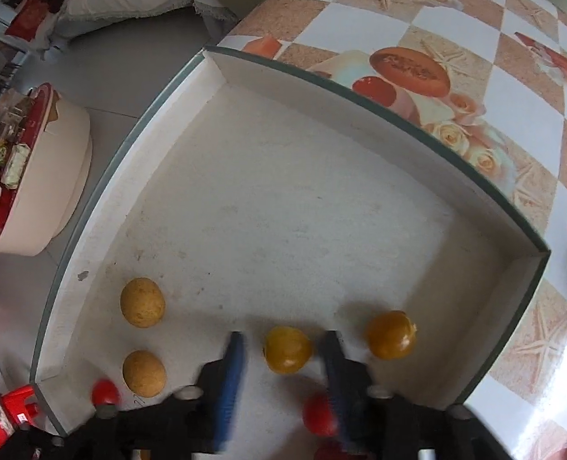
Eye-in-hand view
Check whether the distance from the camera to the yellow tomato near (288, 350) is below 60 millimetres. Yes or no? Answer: No
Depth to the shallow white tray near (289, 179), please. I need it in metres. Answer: 0.143 metres
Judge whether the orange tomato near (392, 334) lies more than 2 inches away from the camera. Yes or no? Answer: Yes
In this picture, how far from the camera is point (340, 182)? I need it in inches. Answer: 5.4 inches
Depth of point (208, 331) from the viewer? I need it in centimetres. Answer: 13.6 centimetres
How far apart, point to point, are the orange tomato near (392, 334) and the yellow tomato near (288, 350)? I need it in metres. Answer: 0.044 metres
